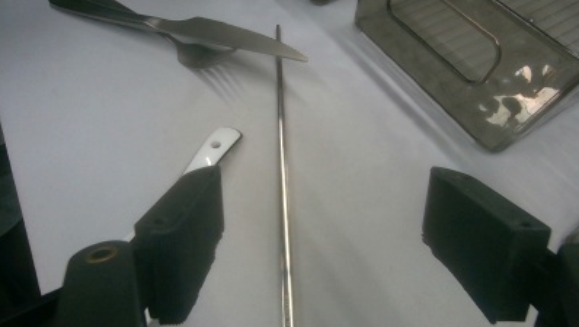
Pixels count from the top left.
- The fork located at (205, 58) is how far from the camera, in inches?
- 9.3 inches
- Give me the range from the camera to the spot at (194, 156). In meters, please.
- 0.196 meters
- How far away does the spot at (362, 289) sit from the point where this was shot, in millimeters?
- 159 millimeters
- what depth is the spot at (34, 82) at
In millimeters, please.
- 224 millimeters
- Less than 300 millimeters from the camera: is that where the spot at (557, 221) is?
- Yes
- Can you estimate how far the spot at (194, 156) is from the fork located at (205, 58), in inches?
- 3.3 inches
